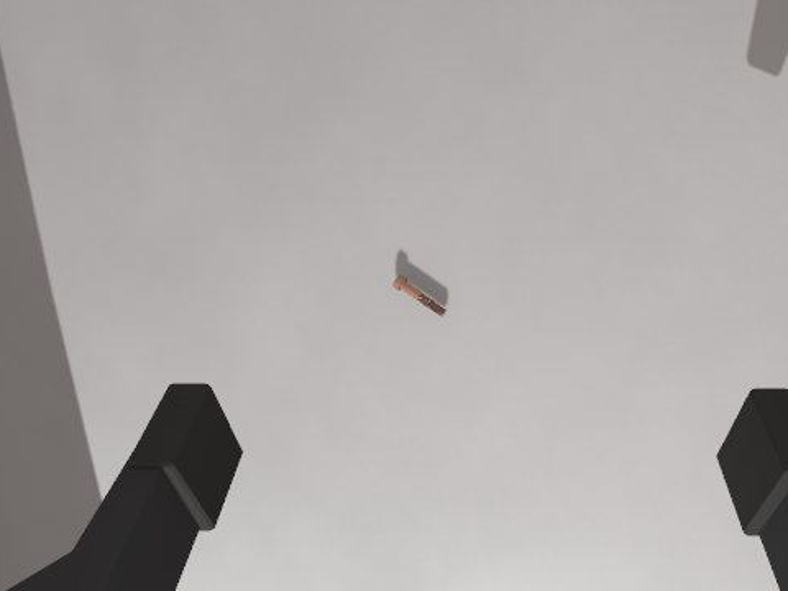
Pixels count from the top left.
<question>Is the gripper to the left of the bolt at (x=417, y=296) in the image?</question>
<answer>No.</answer>
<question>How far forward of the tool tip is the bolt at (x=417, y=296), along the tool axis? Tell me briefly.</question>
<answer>Approximately 2.4 inches.</answer>
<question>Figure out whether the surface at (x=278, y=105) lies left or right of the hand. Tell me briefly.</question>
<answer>Left, I think.</answer>
